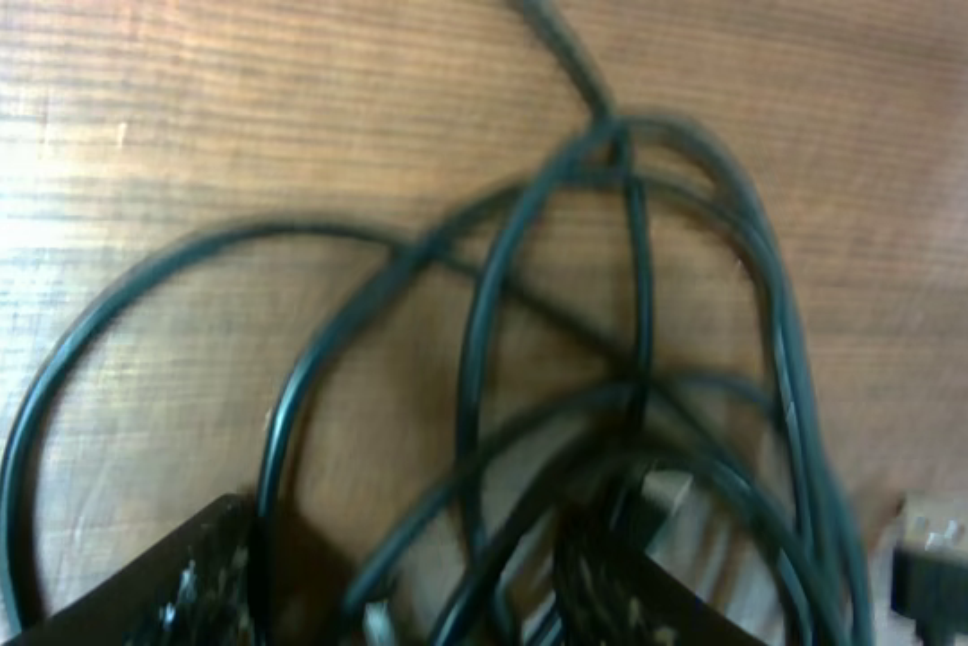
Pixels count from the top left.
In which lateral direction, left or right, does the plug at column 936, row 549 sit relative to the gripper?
Right.

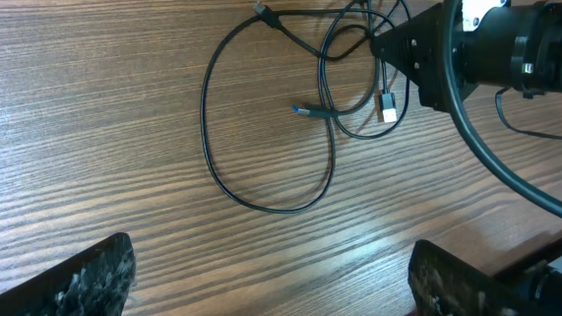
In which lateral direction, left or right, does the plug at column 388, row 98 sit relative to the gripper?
Right.

